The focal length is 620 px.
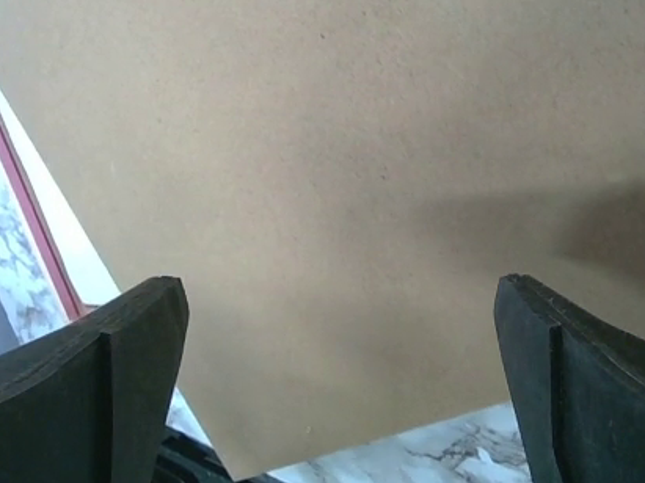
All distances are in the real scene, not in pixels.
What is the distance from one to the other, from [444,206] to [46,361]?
12.7 centimetres

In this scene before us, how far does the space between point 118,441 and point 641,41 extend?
0.137 meters

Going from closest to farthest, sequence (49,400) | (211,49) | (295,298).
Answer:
1. (49,400)
2. (211,49)
3. (295,298)

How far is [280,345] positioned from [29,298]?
0.424 meters

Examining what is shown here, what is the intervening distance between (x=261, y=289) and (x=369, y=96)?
11.5 centimetres

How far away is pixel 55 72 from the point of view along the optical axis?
34.4 cm

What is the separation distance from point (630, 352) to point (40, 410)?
3.36 inches

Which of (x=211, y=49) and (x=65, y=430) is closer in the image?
(x=65, y=430)

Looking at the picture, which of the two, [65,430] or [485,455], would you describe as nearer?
[65,430]

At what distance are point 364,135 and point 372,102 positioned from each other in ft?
0.040

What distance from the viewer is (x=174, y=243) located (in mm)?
319

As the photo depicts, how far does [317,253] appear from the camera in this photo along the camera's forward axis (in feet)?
0.792

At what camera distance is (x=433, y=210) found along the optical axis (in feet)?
0.636

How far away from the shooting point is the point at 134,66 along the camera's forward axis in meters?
0.284

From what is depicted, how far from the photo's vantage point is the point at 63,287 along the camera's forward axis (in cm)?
48.2

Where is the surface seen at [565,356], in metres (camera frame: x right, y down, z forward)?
(0.040, 0.019, 0.099)

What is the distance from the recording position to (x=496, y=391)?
0.203m

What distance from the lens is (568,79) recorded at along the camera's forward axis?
149 millimetres

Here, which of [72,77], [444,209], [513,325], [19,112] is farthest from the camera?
[19,112]

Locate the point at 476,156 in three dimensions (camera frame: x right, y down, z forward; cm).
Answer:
(4.5, -2.5, 17.5)

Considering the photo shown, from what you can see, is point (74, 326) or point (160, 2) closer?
point (74, 326)

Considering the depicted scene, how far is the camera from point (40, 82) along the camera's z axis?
1.191ft

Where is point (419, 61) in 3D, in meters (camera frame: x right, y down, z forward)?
(0.028, -0.053, 0.176)
